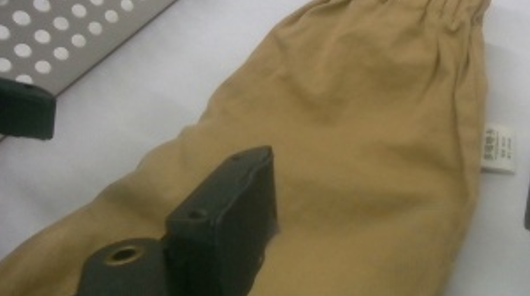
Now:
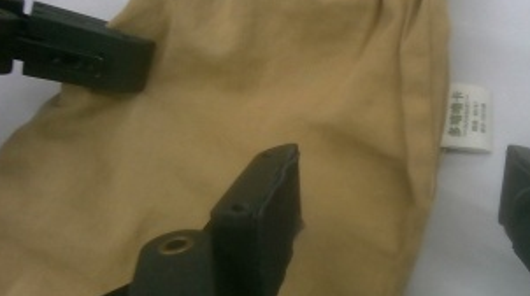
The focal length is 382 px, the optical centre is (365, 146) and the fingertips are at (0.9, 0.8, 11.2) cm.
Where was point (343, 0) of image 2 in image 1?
[410, 61]
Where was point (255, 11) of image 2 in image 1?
[344, 66]
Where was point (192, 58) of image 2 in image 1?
[292, 96]
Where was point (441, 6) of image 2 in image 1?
[482, 69]
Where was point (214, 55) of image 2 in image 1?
[309, 94]
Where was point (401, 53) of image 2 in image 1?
[455, 97]
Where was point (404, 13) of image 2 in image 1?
[456, 71]
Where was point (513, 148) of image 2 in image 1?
out of view
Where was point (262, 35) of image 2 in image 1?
[347, 83]
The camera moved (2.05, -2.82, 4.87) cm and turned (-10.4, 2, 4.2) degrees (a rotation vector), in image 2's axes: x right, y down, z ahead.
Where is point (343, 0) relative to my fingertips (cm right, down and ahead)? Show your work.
Same point in image 1: (410, 61)
Lens distortion: small
With the camera's turn undone = (410, 61) rotated by (10.4, -2, -4.2) degrees = (389, -18)
Parallax in x = 389 − 343 = 46 px
Pixels from centre = 389 − 365 = 24 px
Depth = (focal length × move right − pixels from centre × move ahead) / parallax = (382 × 2.05 − 24 × 4.87) / 46 = (783.1 − 116.88) / 46 = 666.22 / 46 = 14.5 cm
Right of the camera = (x − centre x) × depth / focal length = (343 − 365) × 14.5 / 382 = -0.8 cm
Down from the camera = (y − centre y) × depth / focal length = (0 − 146) × 14.5 / 382 = -5.5 cm
Offset = (right, down, depth) − fingertips = (-0.8, -5.5, 14.5) − (0.9, 0.8, 11.2) = (-1.7, -6.3, 3.3) cm
Would the fingertips close on that exact spot? no
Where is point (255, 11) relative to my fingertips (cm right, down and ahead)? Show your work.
Same point in image 1: (344, 66)
Lens distortion: small
With the camera's turn undone = (344, 66) rotated by (10.4, -2, -4.2) degrees = (320, -8)
Parallax in x = 320 − 255 = 65 px
Pixels from centre = 320 − 365 = -45 px
Depth = (focal length × move right − pixels from centre × move ahead) / parallax = (382 × 2.05 − (-45) × 4.87) / 65 = (783.1 − (-219.15)) / 65 = 1002.25 / 65 = 15.4 cm
Right of the camera = (x − centre x) × depth / focal length = (255 − 365) × 15.4 / 382 = -4.4 cm
Down from the camera = (y − centre y) × depth / focal length = (11 − 146) × 15.4 / 382 = -5.4 cm
Offset = (right, down, depth) − fingertips = (-4.4, -5.4, 15.4) − (0.9, 0.8, 11.2) = (-5.3, -6.2, 4.2) cm
Would the fingertips close on that exact spot? no
